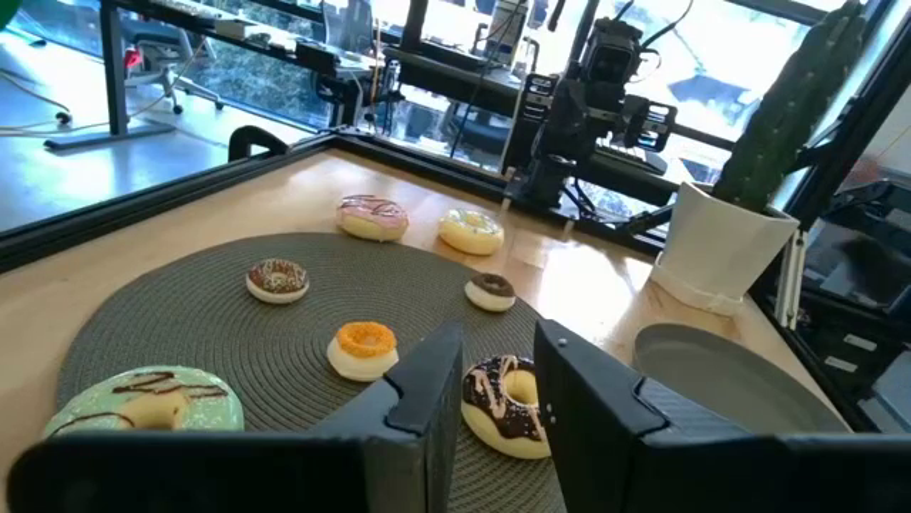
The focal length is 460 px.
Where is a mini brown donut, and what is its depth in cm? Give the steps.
Pixel: (488, 287)
Edges: (466, 292), (514, 292)
Size in the image = 514 − 466 = 48 px
Real size ≈ 4.9 cm
Distance = focal length × real size / size in the image = 460 × 4.9 / 48 = 47.0 cm
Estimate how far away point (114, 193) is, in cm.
241.4
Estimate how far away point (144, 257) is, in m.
0.393
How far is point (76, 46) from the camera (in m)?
3.947
